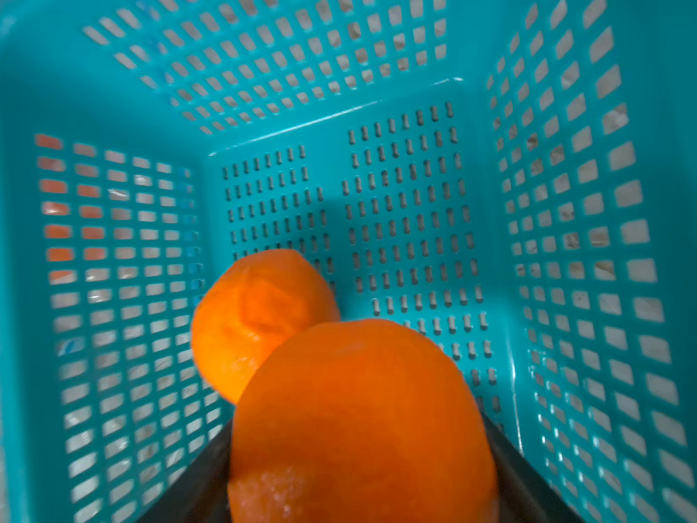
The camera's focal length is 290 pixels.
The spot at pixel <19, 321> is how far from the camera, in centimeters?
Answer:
About 14.3 centimeters
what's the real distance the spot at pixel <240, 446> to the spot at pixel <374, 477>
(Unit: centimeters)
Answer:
About 3.6 centimeters
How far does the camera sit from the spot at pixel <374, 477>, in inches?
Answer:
About 2.6 inches
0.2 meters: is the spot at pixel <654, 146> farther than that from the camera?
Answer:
Nope
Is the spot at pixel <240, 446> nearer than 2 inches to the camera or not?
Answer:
Nope
